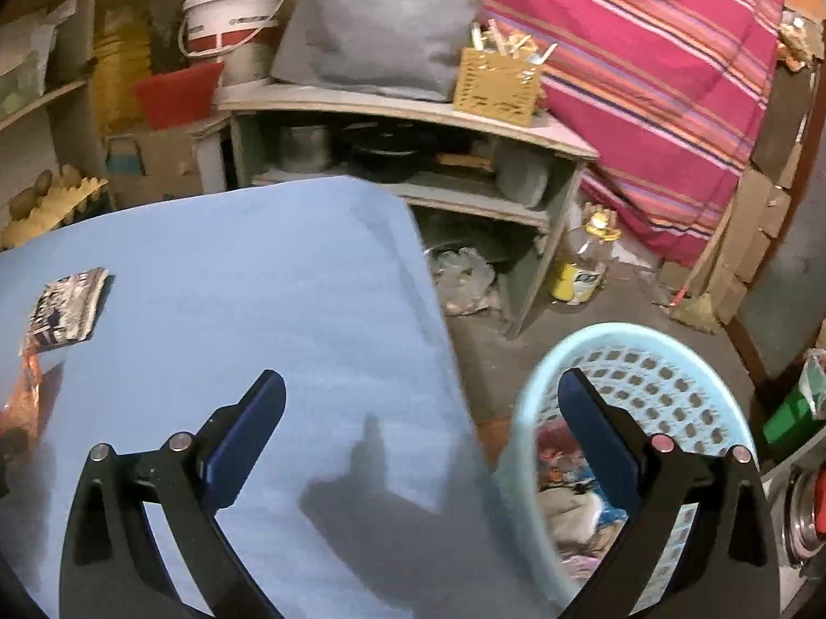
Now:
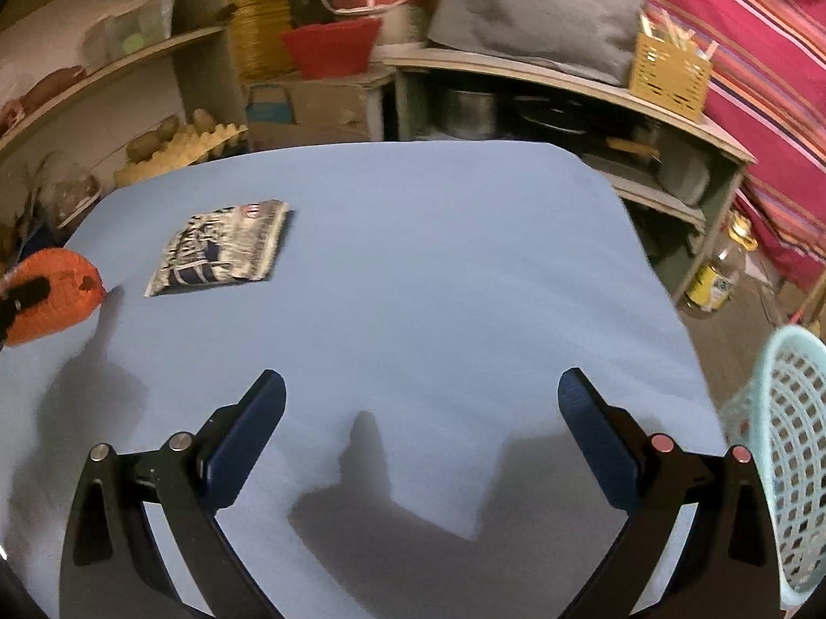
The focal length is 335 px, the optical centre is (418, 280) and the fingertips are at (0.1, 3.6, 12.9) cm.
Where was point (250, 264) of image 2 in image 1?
[78, 327]
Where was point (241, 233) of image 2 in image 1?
[74, 300]
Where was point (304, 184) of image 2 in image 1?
[122, 248]
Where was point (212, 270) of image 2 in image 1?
[53, 334]
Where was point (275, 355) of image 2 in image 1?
[105, 405]
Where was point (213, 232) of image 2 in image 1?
[57, 300]
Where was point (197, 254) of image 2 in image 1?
[44, 321]
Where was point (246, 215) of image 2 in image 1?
[77, 284]
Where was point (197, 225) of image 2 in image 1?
[47, 293]
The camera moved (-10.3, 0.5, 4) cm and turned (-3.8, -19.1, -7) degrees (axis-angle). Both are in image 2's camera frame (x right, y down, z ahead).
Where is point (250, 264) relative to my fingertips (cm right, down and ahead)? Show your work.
In image 1: (78, 327)
Lens distortion: too large to triangulate
Estimated depth: about 21.9 cm
Right of the camera: about -12.0 cm
Down from the camera: about -1.1 cm
Offset = (right, down, depth) - fingertips = (-12.0, -1.1, 21.9) - (0.1, 3.6, 12.9) = (-12.1, -4.7, 9.0) cm
Between the fingers? no
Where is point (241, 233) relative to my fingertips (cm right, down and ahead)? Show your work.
In image 1: (74, 300)
Lens distortion: too large to triangulate
Estimated depth: about 23.3 cm
Right of the camera: about -13.7 cm
Down from the camera: about -3.6 cm
Offset = (right, down, depth) - fingertips = (-13.7, -3.6, 23.3) - (0.1, 3.6, 12.9) = (-13.8, -7.2, 10.4) cm
Between the fingers? no
